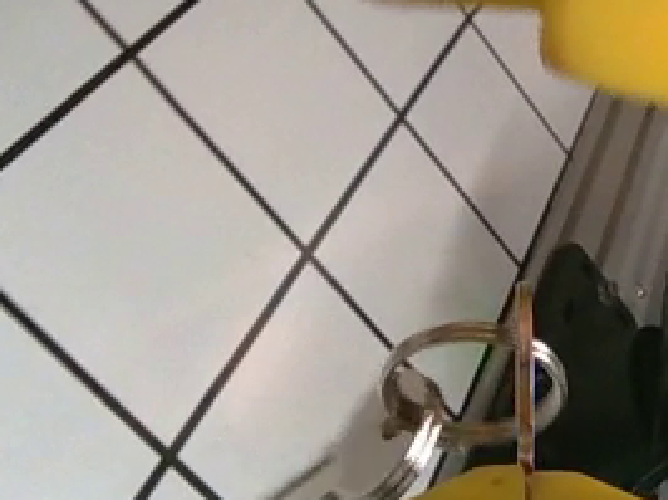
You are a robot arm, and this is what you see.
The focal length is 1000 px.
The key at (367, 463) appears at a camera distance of 364 mm.
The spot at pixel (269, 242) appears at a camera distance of 386 mm.
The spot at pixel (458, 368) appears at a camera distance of 436 mm.
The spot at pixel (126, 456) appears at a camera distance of 322 mm.
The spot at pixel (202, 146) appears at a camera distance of 378 mm.
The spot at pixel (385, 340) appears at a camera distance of 413 mm.
